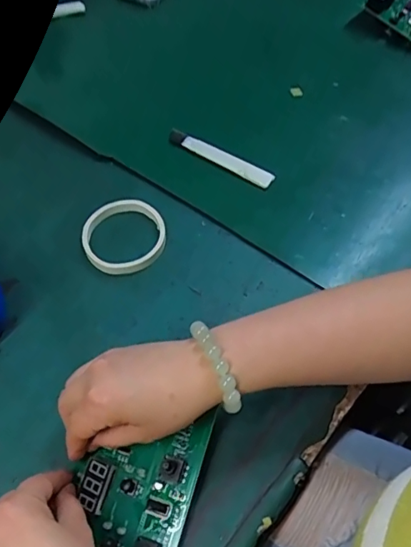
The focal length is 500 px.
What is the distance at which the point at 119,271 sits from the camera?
507mm

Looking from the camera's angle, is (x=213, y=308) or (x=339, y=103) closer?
(x=213, y=308)

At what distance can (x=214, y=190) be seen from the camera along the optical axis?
573 mm

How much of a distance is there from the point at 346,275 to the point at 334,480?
198 millimetres

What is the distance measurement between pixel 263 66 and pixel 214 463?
0.501 m

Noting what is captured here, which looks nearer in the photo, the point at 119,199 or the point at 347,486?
the point at 347,486

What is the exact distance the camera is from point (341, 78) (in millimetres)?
662

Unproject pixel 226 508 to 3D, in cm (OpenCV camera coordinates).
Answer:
(1.6, 18.5, 37.9)

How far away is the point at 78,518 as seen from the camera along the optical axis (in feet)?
1.047

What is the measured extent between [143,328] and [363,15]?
54.5cm

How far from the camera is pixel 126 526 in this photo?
362mm

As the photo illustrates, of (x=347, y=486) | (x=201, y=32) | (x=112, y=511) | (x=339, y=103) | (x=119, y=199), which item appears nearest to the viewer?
(x=112, y=511)

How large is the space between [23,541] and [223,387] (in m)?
0.151

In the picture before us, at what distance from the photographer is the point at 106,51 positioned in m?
0.849

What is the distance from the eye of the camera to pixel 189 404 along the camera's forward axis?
0.334 metres

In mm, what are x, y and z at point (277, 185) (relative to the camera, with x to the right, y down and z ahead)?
(80, -97, 565)

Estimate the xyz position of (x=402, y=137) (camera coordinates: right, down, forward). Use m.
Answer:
(0.234, -0.160, 0.614)

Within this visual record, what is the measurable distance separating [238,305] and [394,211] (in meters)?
0.207

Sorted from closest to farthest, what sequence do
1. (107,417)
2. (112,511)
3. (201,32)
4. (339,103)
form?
(107,417) < (112,511) < (339,103) < (201,32)

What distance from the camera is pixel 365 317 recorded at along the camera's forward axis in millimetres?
346

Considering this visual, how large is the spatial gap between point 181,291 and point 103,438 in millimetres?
180

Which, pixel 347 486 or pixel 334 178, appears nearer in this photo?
pixel 347 486

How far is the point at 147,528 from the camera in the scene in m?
0.361
